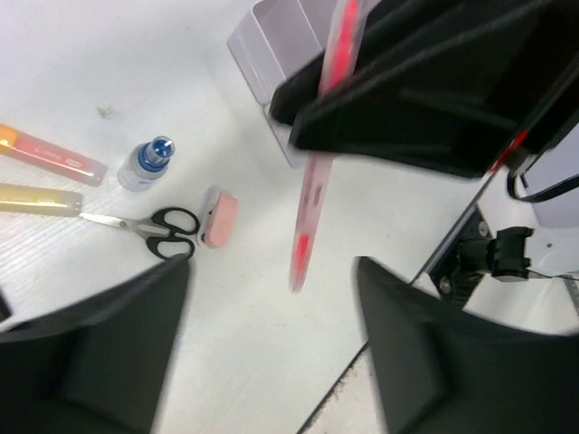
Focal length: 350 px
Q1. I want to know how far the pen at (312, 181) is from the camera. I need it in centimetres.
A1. Looking through the camera, the pen at (312, 181) is about 13.0 cm away.

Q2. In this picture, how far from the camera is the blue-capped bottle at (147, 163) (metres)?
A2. The distance from the camera to the blue-capped bottle at (147, 163) is 0.276 m.

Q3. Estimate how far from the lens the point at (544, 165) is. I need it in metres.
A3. Looking through the camera, the point at (544, 165) is about 0.753 m away.

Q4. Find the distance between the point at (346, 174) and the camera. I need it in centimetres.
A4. The point at (346, 174) lies at roughly 52.2 cm from the camera.

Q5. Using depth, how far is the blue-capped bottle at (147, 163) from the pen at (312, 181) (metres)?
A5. The direct distance between the blue-capped bottle at (147, 163) and the pen at (312, 181) works out to 0.190 m.

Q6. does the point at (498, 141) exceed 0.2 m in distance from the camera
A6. no

